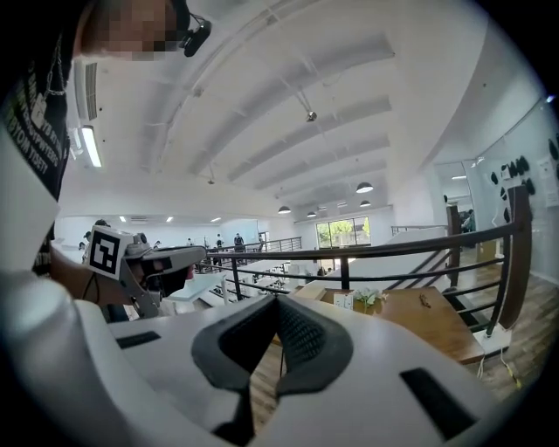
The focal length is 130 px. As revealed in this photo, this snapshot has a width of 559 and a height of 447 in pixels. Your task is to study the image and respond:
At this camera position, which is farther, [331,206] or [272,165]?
[331,206]

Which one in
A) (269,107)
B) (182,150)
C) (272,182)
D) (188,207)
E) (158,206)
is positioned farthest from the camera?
(272,182)

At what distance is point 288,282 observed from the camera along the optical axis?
7865 mm

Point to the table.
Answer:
[419,322]

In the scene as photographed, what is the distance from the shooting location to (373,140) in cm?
313.3

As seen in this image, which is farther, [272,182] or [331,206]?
[331,206]

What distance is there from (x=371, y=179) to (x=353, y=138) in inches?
111.17

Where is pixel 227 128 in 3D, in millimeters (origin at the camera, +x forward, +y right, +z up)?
(2437, -1154, 2223)

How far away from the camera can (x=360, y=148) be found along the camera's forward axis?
3483 mm

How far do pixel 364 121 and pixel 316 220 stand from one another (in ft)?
15.558

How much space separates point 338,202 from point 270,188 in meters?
3.374

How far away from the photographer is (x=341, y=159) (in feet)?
12.736

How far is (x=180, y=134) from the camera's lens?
2.118 meters

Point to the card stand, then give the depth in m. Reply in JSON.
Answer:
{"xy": [341, 299], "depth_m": 0.537}

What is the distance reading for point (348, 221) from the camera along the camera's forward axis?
6.132 m

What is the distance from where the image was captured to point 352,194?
5717mm

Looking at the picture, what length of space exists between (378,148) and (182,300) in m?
5.480

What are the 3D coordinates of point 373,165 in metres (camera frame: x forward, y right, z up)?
(4.334, 3.735, 2.507)

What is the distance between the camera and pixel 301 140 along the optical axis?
10.232 feet
